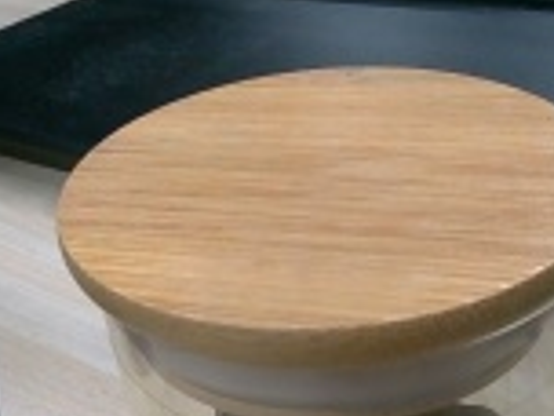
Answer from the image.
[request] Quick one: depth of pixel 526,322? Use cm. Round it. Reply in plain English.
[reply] Measured from the camera, pixel 526,322 is 8 cm away.
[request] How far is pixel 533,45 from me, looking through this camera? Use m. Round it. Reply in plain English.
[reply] Pixel 533,45 sits 0.33 m from the camera.
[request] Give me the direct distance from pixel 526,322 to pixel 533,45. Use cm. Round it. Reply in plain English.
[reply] Pixel 526,322 and pixel 533,45 are 27 cm apart.
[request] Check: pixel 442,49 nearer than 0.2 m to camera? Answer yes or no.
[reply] no
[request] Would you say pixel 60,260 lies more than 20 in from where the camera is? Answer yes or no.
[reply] no
